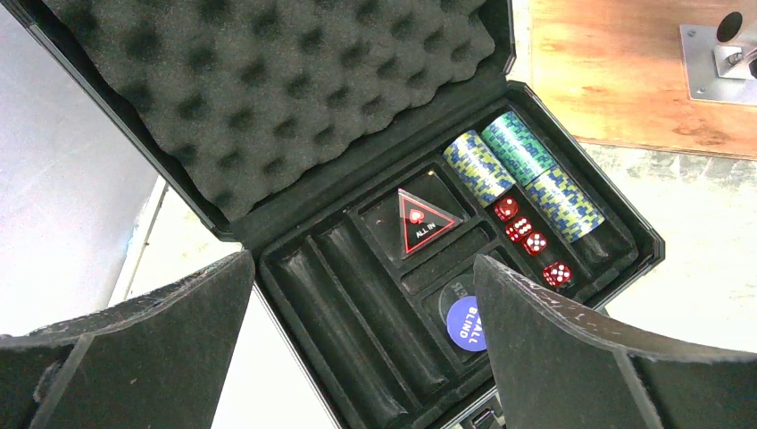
[request] gripper pushed 16 centimetres where it points... still short of the blue disc located at 463,319? Answer yes or no.
[reply] No.
[request] Relative to my fingertips, how far to the side is the triangle? (in centimetres) Answer in a sentence.
[reply] The lateral move that lines the hand up with the triangle is 5.3 centimetres right.
[request] What is the depth gap between the gripper fingertips and the triangle, along the approach direction only? (in centimetres) Answer in a sentence.
[reply] Measured along the approach axis, the fingertips are short of the triangle by 15.1 centimetres.
[request] How far is the case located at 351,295 from the end effector fingertips? (in centimetres) Answer in a sentence.
[reply] The straight-line distance between the gripper tips and the case is 20.9 centimetres.
[request] Should the end effector go left or right so it's aligned with the blue disc located at 463,319? Answer in a sentence.
[reply] To bring the tool in line with the blue disc located at 463,319, nudge it right.
